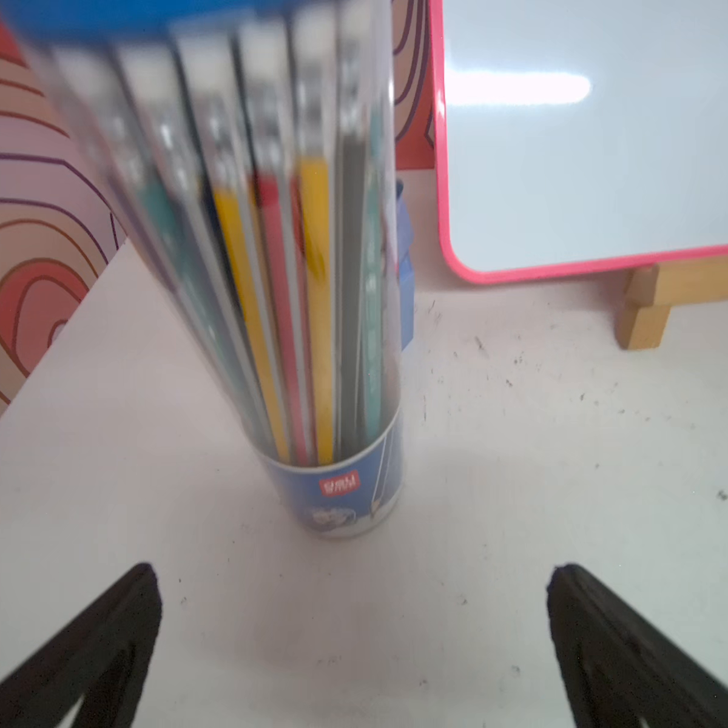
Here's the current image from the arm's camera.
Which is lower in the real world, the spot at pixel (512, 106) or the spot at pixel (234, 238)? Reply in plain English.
Of the spot at pixel (512, 106) and the spot at pixel (234, 238), the spot at pixel (512, 106) is lower.
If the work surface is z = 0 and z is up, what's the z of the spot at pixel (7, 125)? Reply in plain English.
Measured up from the work surface, the spot at pixel (7, 125) is at 9.5 cm.
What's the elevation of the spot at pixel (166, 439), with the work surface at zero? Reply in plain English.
The spot at pixel (166, 439) is 0.0 cm above the work surface.
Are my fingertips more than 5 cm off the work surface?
yes
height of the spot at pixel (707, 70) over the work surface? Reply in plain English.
Relative to the work surface, the height of the spot at pixel (707, 70) is 11.8 cm.
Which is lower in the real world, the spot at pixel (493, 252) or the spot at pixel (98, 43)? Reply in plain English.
The one that's lower is the spot at pixel (493, 252).
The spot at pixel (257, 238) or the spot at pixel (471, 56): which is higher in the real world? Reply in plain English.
Of the spot at pixel (257, 238) and the spot at pixel (471, 56), the spot at pixel (257, 238) is higher.
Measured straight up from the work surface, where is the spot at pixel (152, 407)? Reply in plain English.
Relative to the work surface, the height of the spot at pixel (152, 407) is 0.0 cm.
